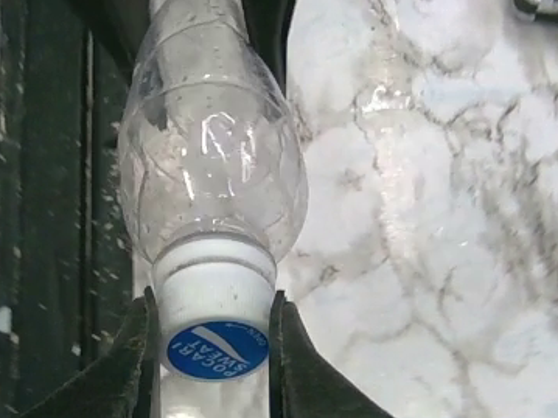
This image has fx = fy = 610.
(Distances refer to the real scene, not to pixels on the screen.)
distance from the point at <104, 389> to the point at <148, 145> is roughly 0.09 metres
distance from the point at <87, 107> to the point at <140, 95> is roughly 0.26 metres
distance from the point at <3, 38> to the point at <324, 31> is roughly 0.23 metres
The camera sees the point at <140, 95> at a depth of 0.18 metres.
In the depth comparison of the point at <104, 389> and the point at <3, 38>, the closer one is the point at <104, 389>.
As far as I can tell, the point at <148, 145> is 0.17 metres from the camera.
As far as I can tell, the point at <540, 154> is 0.38 metres from the camera.
Measured from the camera, the point at <324, 31> is 0.41 metres away.
